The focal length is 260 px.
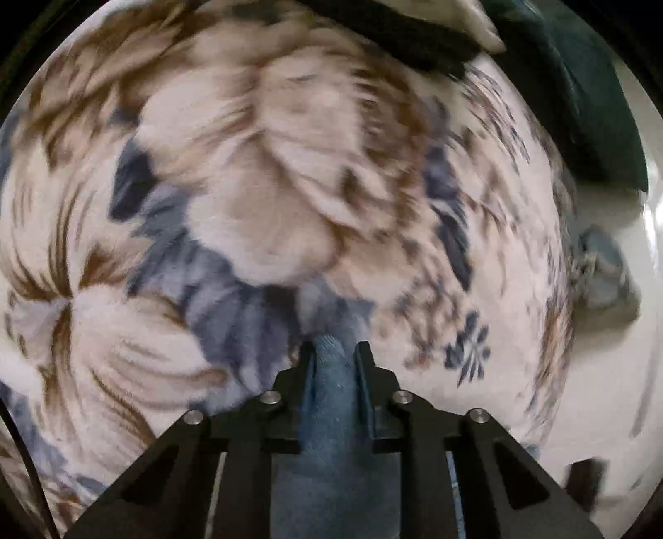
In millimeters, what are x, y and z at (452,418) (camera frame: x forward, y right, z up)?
(69, 40, -45)

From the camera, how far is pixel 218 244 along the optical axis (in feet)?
0.307

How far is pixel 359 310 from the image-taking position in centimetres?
12.4

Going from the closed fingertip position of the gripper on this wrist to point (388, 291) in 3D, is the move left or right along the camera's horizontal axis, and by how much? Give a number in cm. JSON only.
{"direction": "right", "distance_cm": 3.0}

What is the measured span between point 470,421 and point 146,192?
144 millimetres

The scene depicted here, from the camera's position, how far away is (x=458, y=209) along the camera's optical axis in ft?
0.542

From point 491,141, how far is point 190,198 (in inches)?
11.46

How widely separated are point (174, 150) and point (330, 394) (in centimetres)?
12.5

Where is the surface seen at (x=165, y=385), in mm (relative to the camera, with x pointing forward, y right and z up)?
(81, -69, -43)

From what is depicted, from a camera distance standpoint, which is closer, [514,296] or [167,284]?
[167,284]

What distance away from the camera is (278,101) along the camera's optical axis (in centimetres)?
10.3

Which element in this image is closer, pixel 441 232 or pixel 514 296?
pixel 441 232

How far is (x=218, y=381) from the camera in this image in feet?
0.305

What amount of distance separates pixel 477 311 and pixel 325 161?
5.98 inches

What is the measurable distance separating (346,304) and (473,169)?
6.63 inches

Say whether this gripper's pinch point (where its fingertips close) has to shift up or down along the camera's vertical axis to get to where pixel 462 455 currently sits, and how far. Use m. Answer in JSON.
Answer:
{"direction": "down", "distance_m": 0.020}

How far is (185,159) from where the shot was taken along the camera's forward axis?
8.4 centimetres

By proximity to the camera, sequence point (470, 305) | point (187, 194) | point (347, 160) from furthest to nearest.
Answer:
point (470, 305), point (347, 160), point (187, 194)

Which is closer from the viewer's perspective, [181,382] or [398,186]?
[181,382]

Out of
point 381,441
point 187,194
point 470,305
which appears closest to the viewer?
point 381,441

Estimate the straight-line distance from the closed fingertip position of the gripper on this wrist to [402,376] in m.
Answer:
0.046

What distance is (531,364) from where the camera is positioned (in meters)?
0.240

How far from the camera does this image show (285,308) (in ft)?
0.352

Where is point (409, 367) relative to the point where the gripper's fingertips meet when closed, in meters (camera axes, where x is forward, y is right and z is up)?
(0.009, 0.045, -0.016)

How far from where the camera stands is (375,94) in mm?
134

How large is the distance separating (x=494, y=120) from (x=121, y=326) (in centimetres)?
39.6

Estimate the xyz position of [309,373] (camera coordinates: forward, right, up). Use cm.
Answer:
(9.8, -0.9, -3.7)
